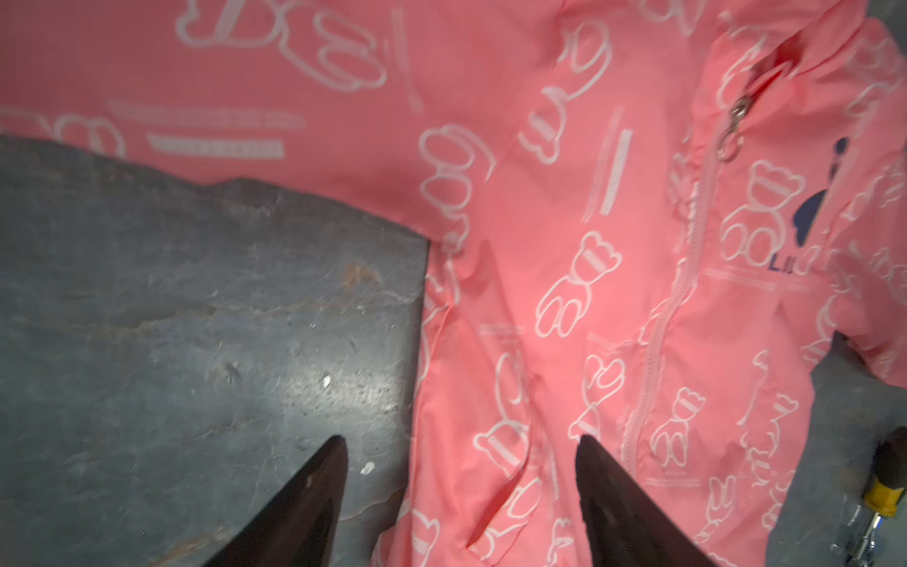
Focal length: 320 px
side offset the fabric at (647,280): 12.4cm to the right
